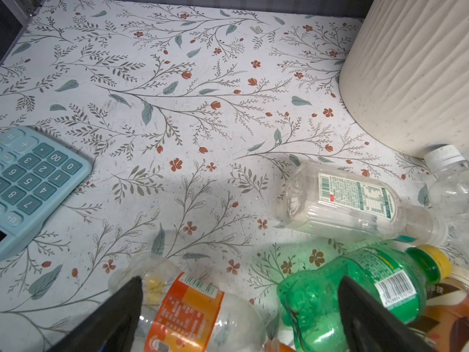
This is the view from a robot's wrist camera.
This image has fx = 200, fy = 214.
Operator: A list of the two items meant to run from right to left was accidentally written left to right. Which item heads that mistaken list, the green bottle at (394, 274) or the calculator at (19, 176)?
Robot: the calculator
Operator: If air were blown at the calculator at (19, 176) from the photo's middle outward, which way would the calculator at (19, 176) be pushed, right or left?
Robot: left
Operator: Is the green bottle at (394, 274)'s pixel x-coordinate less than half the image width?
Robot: no
